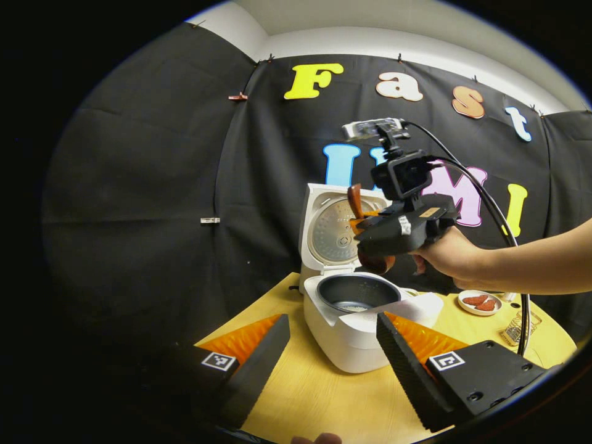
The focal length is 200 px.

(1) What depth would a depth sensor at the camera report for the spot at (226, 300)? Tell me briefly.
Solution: 980 millimetres.
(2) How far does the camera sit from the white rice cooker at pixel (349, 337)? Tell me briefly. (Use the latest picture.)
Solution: 254 millimetres.
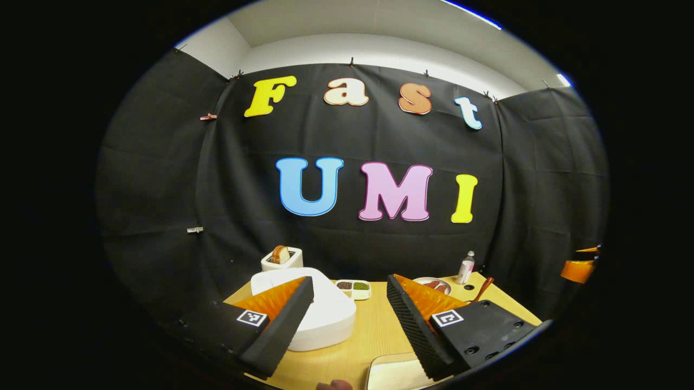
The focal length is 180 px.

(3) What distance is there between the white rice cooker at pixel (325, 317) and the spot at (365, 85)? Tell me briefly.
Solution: Somewhere around 1165 millimetres.
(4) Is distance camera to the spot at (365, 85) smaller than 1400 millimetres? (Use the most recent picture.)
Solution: Yes.
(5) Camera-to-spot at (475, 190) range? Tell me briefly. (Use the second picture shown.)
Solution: 795 millimetres.
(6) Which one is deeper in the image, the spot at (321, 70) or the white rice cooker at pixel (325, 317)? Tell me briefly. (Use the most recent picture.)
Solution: The spot at (321, 70), I'd say.
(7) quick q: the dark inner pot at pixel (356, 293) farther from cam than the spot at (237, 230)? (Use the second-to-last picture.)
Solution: No.
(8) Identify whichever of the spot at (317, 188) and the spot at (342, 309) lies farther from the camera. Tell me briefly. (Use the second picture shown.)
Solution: The spot at (317, 188) sits farther back.
